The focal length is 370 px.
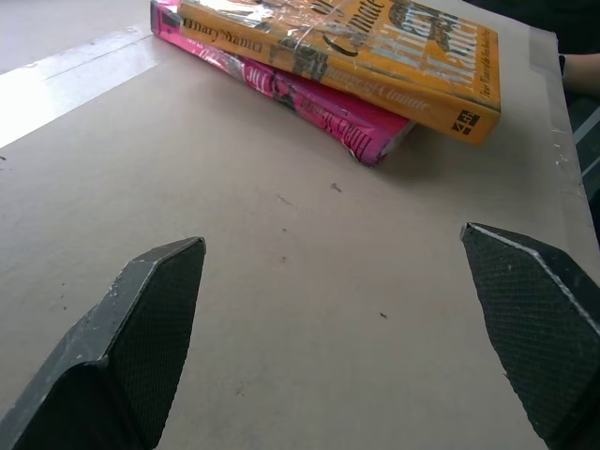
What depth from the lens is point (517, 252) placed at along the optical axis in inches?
3.01

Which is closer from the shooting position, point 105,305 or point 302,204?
point 105,305

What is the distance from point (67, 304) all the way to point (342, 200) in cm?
14.3

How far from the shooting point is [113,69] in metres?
0.26

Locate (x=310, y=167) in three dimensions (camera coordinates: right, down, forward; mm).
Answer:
(7, -37, 230)

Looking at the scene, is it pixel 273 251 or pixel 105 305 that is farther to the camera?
pixel 273 251

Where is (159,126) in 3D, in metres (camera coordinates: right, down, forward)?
(-0.086, -0.062, 0.226)

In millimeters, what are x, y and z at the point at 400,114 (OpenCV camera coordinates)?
(63, -70, 230)

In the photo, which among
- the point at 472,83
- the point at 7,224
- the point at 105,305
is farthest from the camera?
the point at 472,83

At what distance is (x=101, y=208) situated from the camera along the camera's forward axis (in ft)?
0.57

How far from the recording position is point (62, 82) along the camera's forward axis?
0.764ft

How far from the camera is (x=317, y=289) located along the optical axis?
0.549ft

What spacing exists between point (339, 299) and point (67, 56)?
250mm

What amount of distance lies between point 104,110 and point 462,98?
0.705 ft

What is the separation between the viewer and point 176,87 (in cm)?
25.8

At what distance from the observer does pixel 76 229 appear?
164mm

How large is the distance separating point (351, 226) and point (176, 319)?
13.3 centimetres

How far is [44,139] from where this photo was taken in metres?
0.20

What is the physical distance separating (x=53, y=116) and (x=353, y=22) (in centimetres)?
20.7

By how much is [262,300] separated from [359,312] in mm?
43

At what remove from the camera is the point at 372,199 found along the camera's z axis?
0.722 ft

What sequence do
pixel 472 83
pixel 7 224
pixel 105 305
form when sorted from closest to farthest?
pixel 105 305
pixel 7 224
pixel 472 83

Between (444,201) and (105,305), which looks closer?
(105,305)
